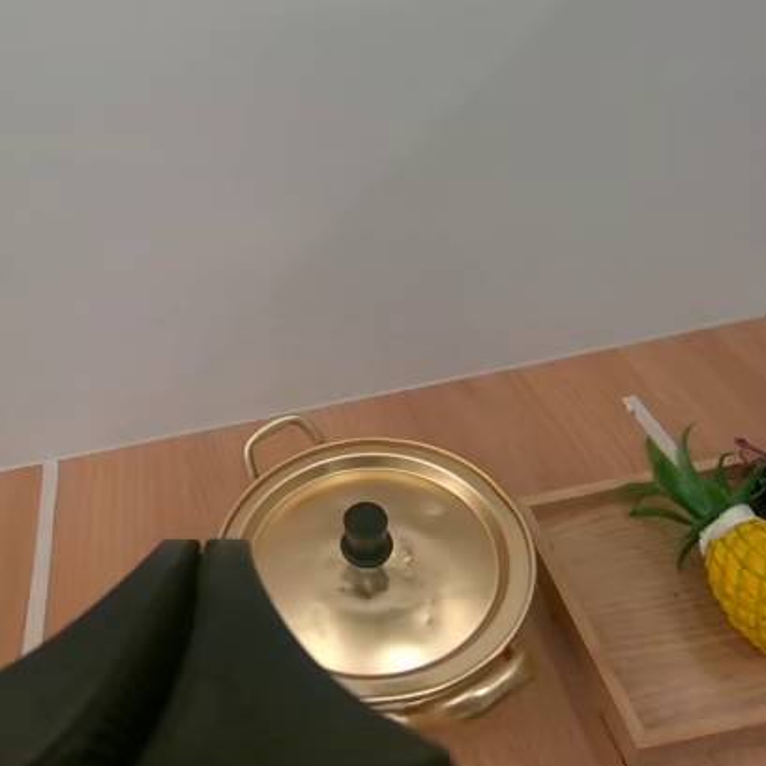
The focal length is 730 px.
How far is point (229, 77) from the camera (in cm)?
41.4
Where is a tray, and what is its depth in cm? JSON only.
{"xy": [684, 688], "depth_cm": 37.6}
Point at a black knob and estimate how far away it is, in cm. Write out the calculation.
Position in the image: (368, 544)
Edges: (367, 502), (367, 566)
Apparent span = 566 - 502 = 64 px
Physical span ≈ 3.3 cm
Distance from the camera = focal length · physical span / apparent span = 730 · 3.3 / 64 = 37.6 cm
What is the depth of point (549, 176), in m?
0.489
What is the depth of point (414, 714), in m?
0.325
